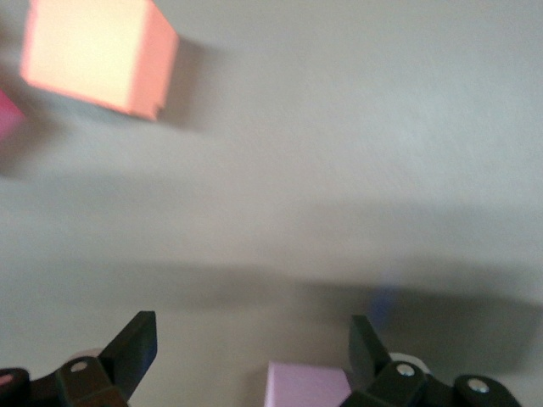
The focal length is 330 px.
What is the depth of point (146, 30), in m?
0.180
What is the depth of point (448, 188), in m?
0.256
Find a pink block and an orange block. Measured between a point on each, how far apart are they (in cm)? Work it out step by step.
Pink block: at (294, 385), depth ~ 24.9 cm
Orange block: at (104, 52), depth ~ 17.8 cm
Difference in the image plane ~ 24.5 cm
Depth difference = 24.9 - 17.8 = 7.1 cm
Distance = sqrt(difference in the image plane**2 + depth difference**2) = sqrt(24.5**2 + 7.1**2) = 25.5 cm
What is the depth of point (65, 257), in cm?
25.4
